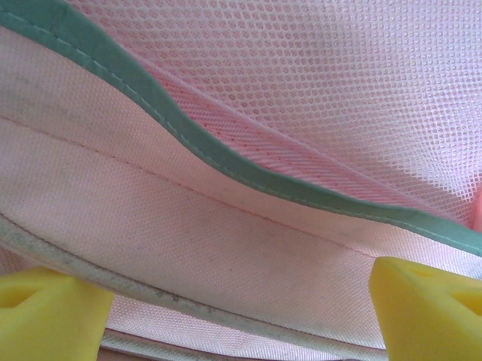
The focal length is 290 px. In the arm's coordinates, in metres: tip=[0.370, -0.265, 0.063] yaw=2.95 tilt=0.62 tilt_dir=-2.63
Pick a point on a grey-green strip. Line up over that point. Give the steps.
Grey-green strip: pixel (50, 22)
Where the gripper would land: (241, 270)
Error right in the picture ≈ -0.050 m
Error up in the picture ≈ 0.074 m
Picture right, in the arm's axes = (cos(yaw), sin(yaw)) = (cos(2.95), sin(2.95)) = (-0.982, 0.190)
Picture up, in the arm's axes = (-sin(yaw), cos(yaw)) = (-0.190, -0.982)
Move = error right * picture right + error up * picture up = -0.050 * (-0.982, 0.190) + 0.074 * (-0.190, -0.982) = (0.035, -0.082) m
Target = tip + move = (0.370, -0.265) + (0.035, -0.082) = (0.405, -0.347) m
Distance to move = sqrt(0.035^2 + (-0.082)^2) = 0.089 m
Lined up before moving (within 0.02 m)? 0.089 >= 0.02, so no
